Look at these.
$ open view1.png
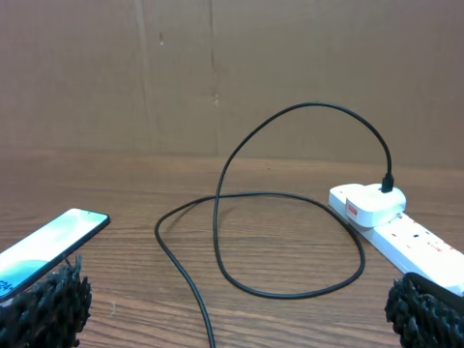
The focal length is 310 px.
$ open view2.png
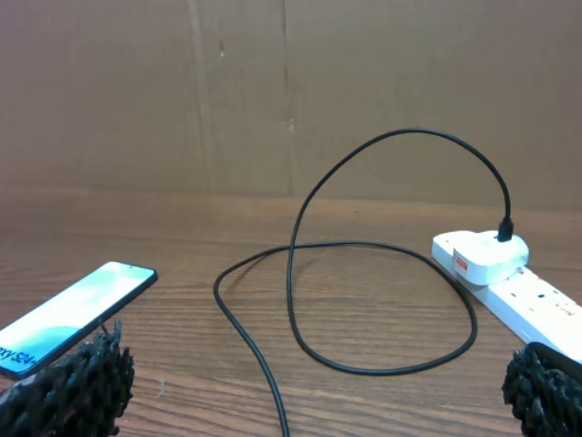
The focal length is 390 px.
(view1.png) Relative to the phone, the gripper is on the right.
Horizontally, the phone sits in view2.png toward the left.
